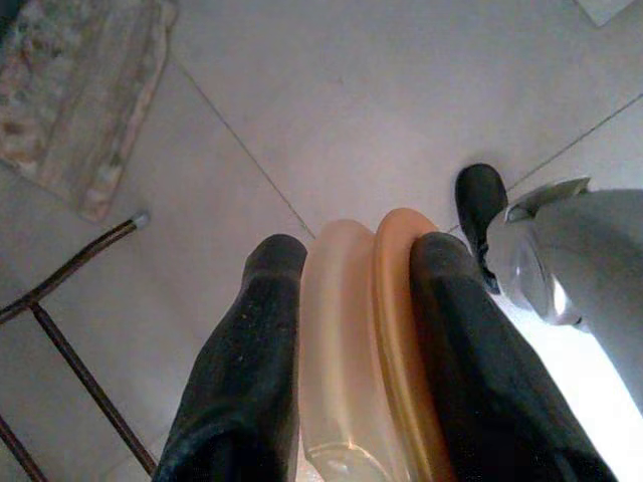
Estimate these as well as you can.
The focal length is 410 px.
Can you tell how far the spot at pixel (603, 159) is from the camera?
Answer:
It's roughly 549 millimetres from the lens.
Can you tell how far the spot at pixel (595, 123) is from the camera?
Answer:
It's roughly 543 millimetres from the lens.
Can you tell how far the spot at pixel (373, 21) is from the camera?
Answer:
It's roughly 583 millimetres from the lens.
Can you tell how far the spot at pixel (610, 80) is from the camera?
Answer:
It's roughly 533 millimetres from the lens.
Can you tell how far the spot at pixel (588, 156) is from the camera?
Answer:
It's roughly 552 millimetres from the lens.
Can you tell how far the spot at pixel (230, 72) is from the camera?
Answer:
It's roughly 639 millimetres from the lens.
